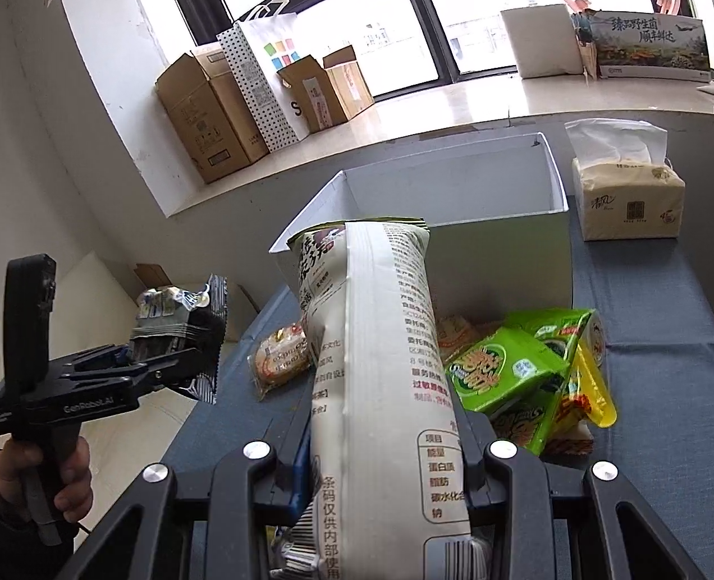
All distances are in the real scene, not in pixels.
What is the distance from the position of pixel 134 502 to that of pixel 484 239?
264 mm

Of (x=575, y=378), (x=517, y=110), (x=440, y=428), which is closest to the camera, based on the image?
(x=440, y=428)

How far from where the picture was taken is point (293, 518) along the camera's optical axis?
0.212 ft

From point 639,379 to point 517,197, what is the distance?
28.1cm

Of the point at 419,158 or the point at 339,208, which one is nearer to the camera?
the point at 419,158

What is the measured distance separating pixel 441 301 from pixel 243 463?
0.267 meters

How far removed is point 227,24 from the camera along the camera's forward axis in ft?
3.114

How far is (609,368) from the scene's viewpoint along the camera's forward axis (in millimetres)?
224

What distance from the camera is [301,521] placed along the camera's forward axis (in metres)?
0.065

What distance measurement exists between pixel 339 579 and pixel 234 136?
3.207 feet

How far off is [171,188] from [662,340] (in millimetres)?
1132

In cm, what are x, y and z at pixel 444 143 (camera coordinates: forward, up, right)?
(47.4, 22.1, 12.9)

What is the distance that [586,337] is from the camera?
21.8cm

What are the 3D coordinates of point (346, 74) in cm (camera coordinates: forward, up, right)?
(83.4, 60.3, -3.8)

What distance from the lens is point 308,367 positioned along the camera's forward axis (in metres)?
0.371

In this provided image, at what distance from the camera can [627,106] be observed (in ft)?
1.053

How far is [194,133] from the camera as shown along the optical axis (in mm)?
874

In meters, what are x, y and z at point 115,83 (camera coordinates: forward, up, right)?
(0.682, 0.599, -0.709)

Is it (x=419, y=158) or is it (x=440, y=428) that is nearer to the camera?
(x=440, y=428)

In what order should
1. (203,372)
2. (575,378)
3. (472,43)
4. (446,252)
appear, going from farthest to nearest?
(472,43) → (446,252) → (203,372) → (575,378)

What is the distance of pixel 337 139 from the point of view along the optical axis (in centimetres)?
67.4

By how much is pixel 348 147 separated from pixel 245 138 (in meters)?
0.443
